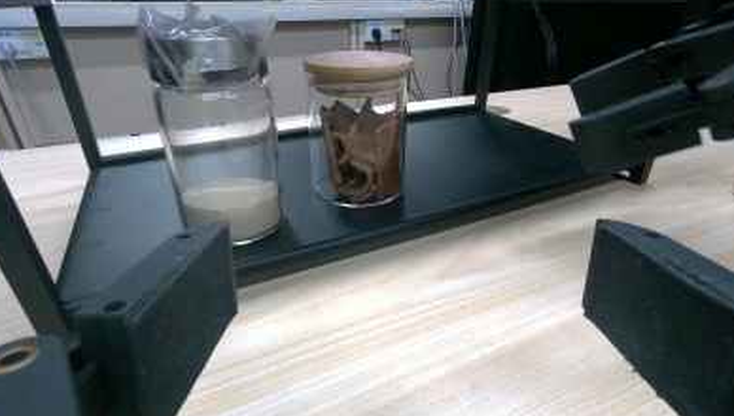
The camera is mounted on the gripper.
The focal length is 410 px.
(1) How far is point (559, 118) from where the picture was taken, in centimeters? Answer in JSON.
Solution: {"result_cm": 50.2}
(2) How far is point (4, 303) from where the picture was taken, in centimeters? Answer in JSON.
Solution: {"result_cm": 20.4}
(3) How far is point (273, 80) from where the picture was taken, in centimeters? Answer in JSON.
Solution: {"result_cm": 158.9}
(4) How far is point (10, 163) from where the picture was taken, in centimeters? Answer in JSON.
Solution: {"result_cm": 37.5}
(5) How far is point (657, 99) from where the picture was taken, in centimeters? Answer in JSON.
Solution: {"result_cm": 14.3}
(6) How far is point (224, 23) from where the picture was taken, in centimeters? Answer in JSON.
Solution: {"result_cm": 19.0}
